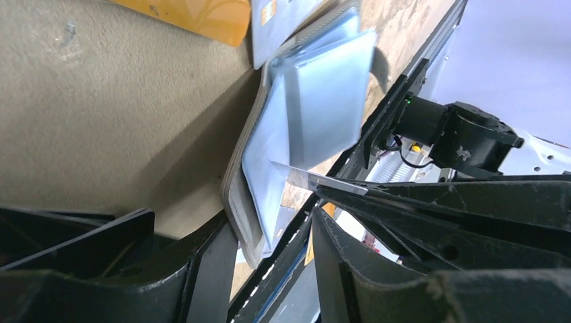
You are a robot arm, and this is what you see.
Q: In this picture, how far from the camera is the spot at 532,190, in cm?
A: 13.0 cm
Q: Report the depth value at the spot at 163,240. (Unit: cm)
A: 14.4 cm
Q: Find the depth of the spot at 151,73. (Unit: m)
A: 0.102 m
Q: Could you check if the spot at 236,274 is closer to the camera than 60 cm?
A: Yes
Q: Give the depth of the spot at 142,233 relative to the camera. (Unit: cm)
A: 11.4 cm
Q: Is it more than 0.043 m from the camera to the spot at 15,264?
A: Yes
